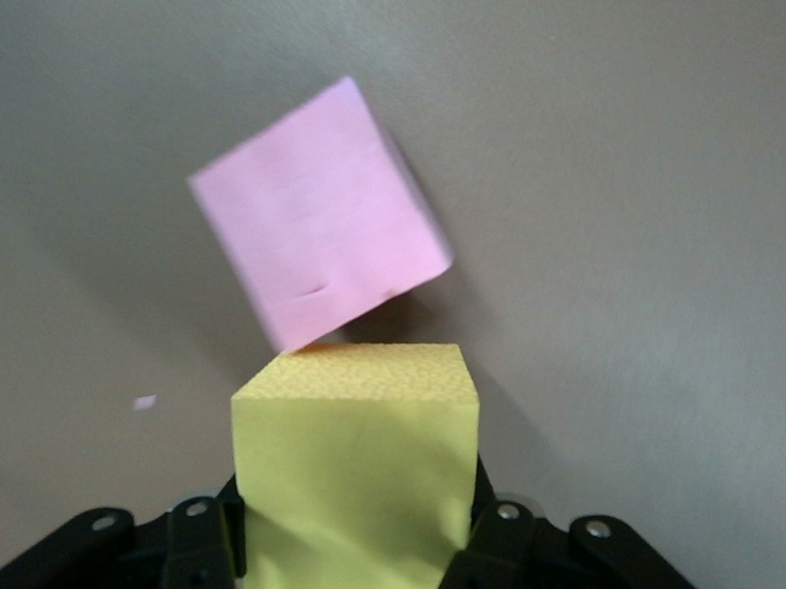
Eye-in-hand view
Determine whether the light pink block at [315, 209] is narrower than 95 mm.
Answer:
yes
